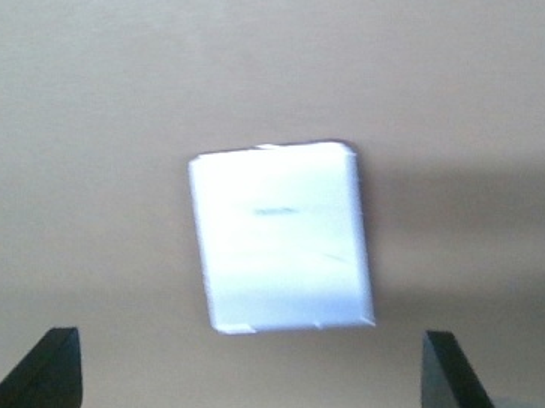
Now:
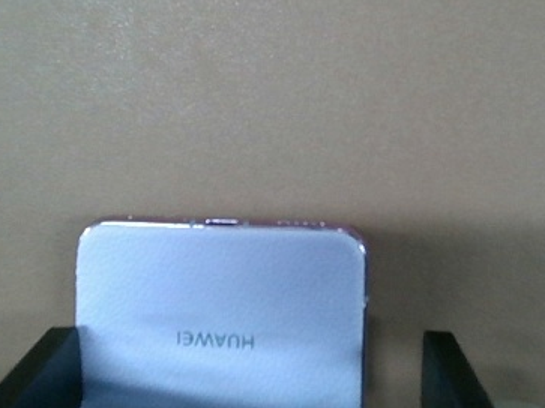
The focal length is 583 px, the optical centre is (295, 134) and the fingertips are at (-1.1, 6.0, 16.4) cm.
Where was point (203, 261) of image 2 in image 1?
[261, 169]
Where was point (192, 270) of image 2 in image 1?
[256, 174]
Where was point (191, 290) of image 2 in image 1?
[257, 185]
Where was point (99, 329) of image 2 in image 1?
[208, 214]
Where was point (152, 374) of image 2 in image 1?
[241, 235]
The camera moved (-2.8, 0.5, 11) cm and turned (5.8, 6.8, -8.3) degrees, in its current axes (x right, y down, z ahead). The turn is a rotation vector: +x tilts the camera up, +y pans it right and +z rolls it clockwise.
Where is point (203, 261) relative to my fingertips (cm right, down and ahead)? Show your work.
Same point in image 1: (261, 169)
Lens distortion: too large to triangulate
Depth ≈ 14.4 cm
Right of the camera = (x − centre x) × depth ÷ focal length = (203 − 295) × 14.4 ÷ 583 = -2.3 cm
Down from the camera = (y − centre y) × depth ÷ focal length = (261 − 134) × 14.4 ÷ 583 = 3.1 cm
From the fingertips = (right, down, depth) − fingertips = (-2.3, 3.1, 14.4) − (-1.1, 6.0, 16.4) = (-1.2, -2.9, -2.0) cm
Between the fingers? no
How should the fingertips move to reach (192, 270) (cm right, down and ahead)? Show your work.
Same point in image 1: (256, 174)
Lens distortion: small
Without the rotation = (256, 174) rotated by (-5.8, -6.8, 8.3) degrees = (175, 224)
Disparity in y = 224 − 270 = -46 px
Pixels from centre = 224 − 134 = 90 px
Depth = (focal length × move down − pixels from centre × move ahead) ÷ disparity = (583 × 0.5 − 90 × 11) ÷ (-46) = (291.5 − 990) ÷ (-46) = -698.5 ÷ (-46) = 15.2 cm
Right of the camera = (x − centre x) × depth ÷ focal length = (192 − 295) × 15.2 ÷ 583 = -2.7 cm
Down from the camera = (y − centre y) × depth ÷ focal length = (270 − 134) × 15.2 ÷ 583 = 3.5 cm
From the fingertips = (right, down, depth) − fingertips = (-2.7, 3.5, 15.2) − (-1.1, 6.0, 16.4) = (-1.6, -2.5, -1.2) cm
Between the fingers? no
